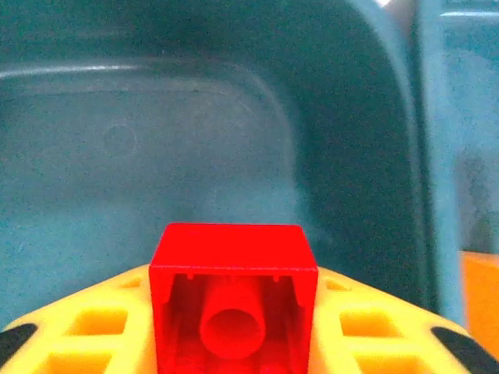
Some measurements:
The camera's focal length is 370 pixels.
[request] how much do we translate the arm in the plane at right angles to the fingers to target the red lego brick
Tell me briefly.
[reply] You'd go 0.000 m right and 0.018 m up.
